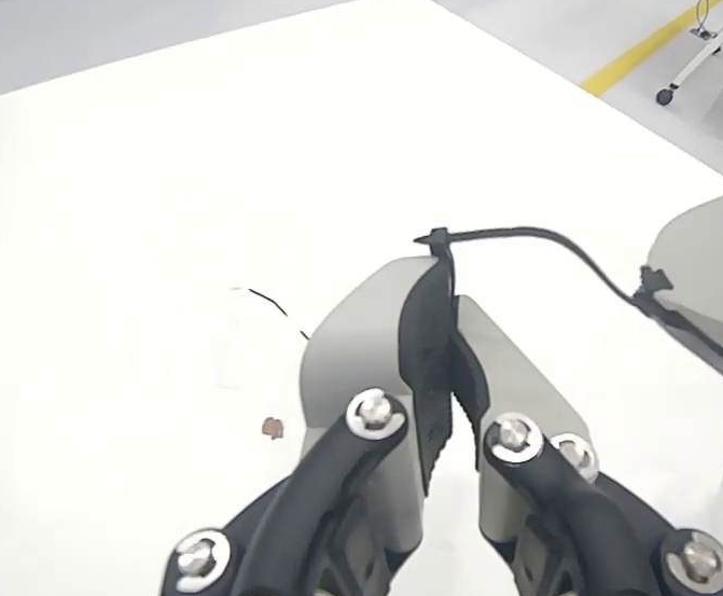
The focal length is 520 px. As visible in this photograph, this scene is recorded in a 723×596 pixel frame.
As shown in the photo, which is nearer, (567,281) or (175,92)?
(567,281)

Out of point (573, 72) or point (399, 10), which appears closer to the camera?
point (399, 10)

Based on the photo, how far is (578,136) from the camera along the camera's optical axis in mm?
550

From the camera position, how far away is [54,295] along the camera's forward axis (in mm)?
332

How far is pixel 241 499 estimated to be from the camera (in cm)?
27.4

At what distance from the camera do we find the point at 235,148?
0.443 meters

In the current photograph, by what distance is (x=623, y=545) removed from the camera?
0.209 ft

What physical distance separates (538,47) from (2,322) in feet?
7.893

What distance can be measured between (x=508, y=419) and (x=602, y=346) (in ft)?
1.058

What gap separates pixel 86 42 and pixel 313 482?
1.938m

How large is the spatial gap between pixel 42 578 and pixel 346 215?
0.288m

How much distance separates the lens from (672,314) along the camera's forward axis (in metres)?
0.091

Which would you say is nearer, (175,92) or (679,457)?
(679,457)

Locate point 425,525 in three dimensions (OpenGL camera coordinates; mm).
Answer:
(34, -123, -274)

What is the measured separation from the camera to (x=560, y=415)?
0.293ft

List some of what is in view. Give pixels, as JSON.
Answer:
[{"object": "thin dark strand", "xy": [262, 295]}, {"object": "thin black zip tie", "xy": [542, 234]}]

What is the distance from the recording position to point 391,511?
8.8cm

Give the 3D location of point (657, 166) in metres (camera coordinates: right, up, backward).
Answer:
(0.335, 0.151, -0.540)
